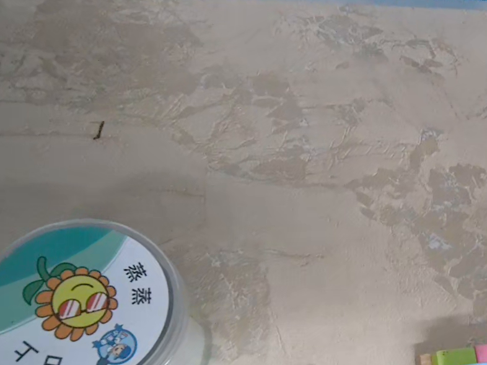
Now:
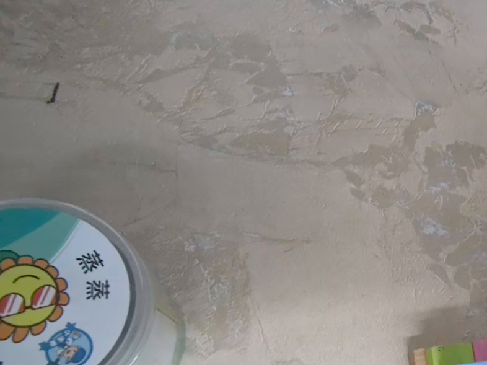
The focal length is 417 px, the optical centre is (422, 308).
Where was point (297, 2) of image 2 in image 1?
[312, 43]
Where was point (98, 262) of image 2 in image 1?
[142, 272]
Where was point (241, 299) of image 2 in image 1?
[262, 309]
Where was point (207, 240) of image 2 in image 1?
[232, 256]
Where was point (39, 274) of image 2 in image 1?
[93, 282]
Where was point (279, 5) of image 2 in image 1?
[296, 47]
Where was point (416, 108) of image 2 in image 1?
[421, 134]
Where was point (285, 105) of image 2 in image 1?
[302, 135]
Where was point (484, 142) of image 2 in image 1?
[485, 163]
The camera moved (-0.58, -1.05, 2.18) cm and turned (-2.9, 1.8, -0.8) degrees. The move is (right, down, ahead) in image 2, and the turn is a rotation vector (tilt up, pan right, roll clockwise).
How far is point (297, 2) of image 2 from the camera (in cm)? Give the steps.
Match in image 1: (312, 43)
Lens distortion: small, but non-square pixels can throw off triangulation
Depth ≈ 34.0 cm
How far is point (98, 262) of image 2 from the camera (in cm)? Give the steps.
Match in image 1: (142, 272)
Lens distortion: small
Without the rotation = (142, 272) rotated by (2.9, -1.8, 0.8) degrees = (122, 245)
Shift in x = 122 - 98 = 24 px
Pixels from centre = 122 - 422 = -300 px
Depth = (focal length * move right - pixels from centre * move ahead) / shift = (417 * (-0.58) - (-300) * 2.18) / 24 = (-241.86 - (-654)) / 24 = 412.14 / 24 = 17.2 cm
